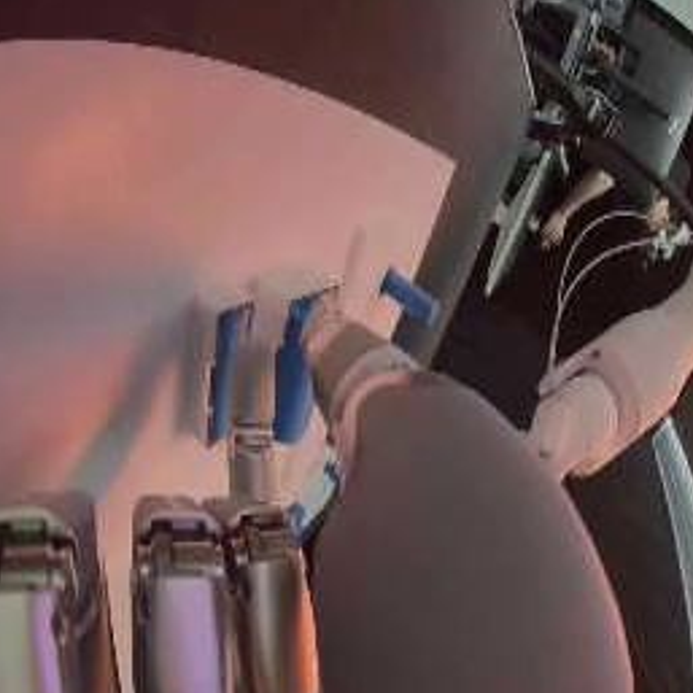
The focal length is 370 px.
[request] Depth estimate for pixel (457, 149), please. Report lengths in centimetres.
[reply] 32.4 centimetres
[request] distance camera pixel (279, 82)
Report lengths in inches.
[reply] 4.8 inches
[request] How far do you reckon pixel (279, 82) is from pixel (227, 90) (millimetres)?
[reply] 24 millimetres
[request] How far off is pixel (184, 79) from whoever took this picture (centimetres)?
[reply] 9.2 centimetres
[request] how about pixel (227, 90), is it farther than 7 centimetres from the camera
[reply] yes
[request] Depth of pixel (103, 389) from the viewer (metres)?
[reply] 0.104 metres
